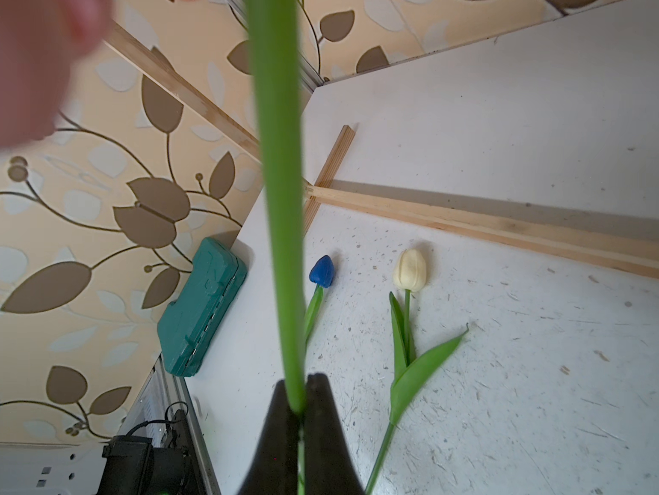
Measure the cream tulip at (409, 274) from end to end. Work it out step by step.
True size ≈ 4.1 cm
Opposite edges: (406, 289), (416, 250)
Size in the image = √((416 - 406)² + (289 - 250)²) = 40 px
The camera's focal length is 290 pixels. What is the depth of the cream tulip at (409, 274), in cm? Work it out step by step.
Distance = focal length · true size / size in the image = 290 · 4.1 / 40 = 29.7 cm
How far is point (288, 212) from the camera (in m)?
0.049
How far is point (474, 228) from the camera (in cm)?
27.2
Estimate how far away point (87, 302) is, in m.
0.628
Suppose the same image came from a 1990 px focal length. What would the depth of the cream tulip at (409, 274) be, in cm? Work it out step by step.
Distance = focal length · true size / size in the image = 1990 · 4.1 / 40 = 204.0 cm
